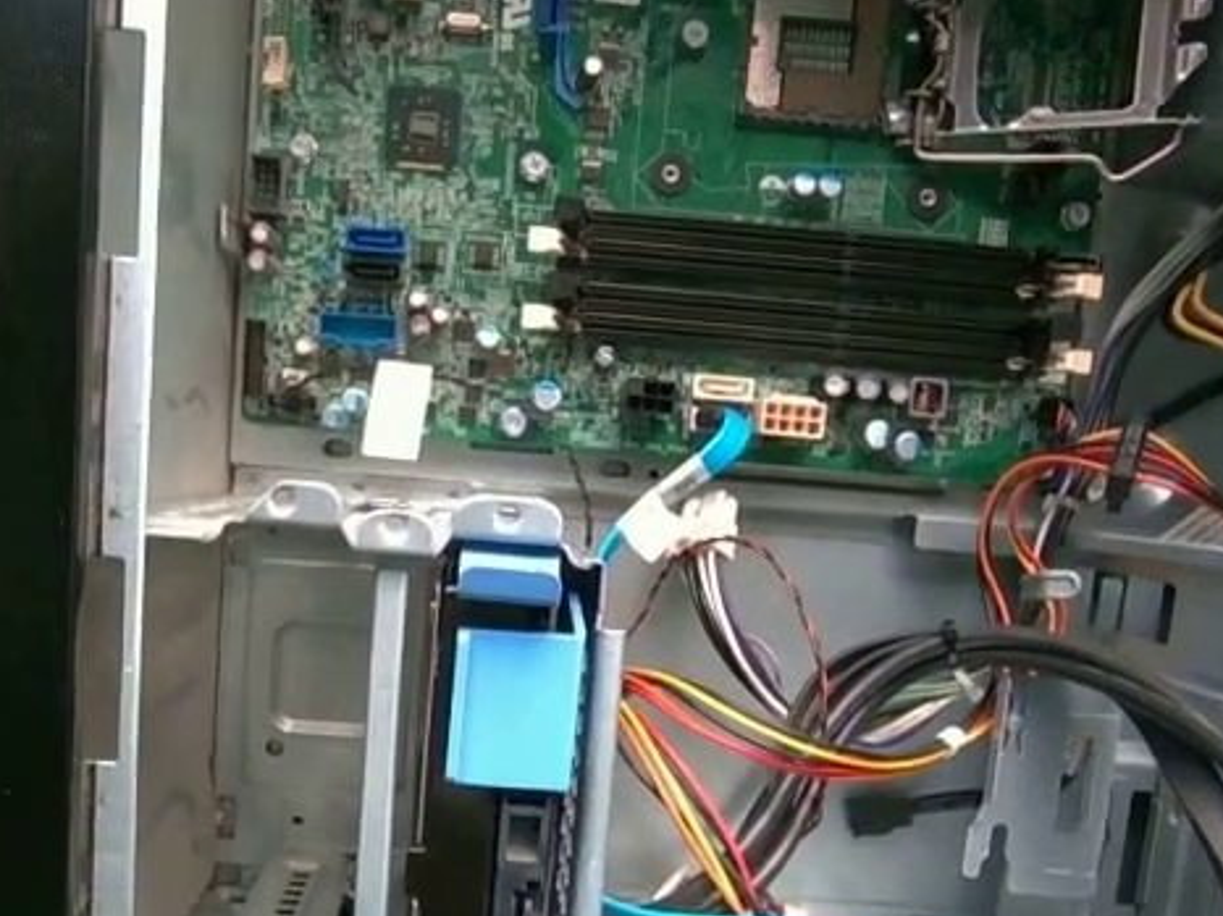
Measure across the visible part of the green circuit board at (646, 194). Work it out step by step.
True size ≈ 23.6 cm
Edges: (261, 173), (1081, 218)
Size in pixels = √((1081 − 261)² + (218 − 173)²) = 821 px
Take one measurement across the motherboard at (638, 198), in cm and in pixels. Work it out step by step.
True size ≈ 24.3 cm
Edges: (247, 185), (1092, 215)
Size in pixels = √((1092 − 247)² + (215 − 185)²) = 846 px
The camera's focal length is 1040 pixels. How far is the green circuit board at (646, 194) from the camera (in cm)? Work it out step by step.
Distance from the camera = focal length × true size ÷ size in pixels = 1040 × 23.6 ÷ 821 = 29.9 cm
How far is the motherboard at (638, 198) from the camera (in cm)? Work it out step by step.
Distance from the camera = focal length × true size ÷ size in pixels = 1040 × 24.3 ÷ 846 = 29.9 cm
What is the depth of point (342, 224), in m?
0.297
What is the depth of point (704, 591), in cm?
30.2
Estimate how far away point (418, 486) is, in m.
0.316
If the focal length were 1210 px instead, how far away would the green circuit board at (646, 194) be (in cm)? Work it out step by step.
Distance from the camera = focal length × true size ÷ size in pixels = 1210 × 23.6 ÷ 821 = 34.8 cm
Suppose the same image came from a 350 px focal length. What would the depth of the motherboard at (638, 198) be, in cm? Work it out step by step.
Distance from the camera = focal length × true size ÷ size in pixels = 350 × 24.3 ÷ 846 = 10.1 cm
